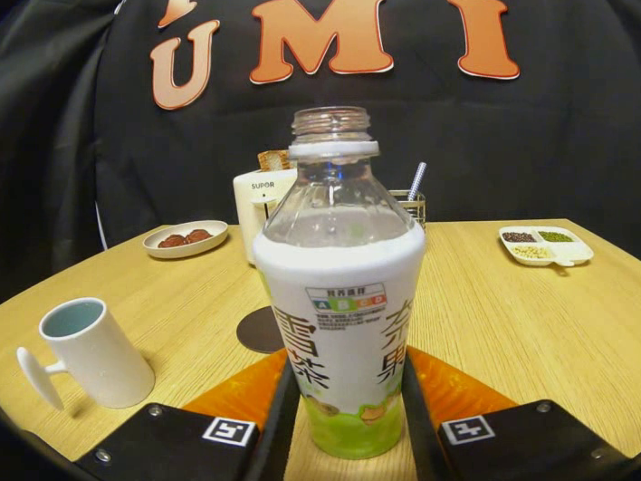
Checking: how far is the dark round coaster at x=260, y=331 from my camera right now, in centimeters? 29.0
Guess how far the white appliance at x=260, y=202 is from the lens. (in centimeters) 38.9
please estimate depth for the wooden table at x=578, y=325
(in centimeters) 20.5
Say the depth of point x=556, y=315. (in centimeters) 23.1
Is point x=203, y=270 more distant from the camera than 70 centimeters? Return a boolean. false
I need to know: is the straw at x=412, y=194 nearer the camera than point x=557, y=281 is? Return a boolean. false
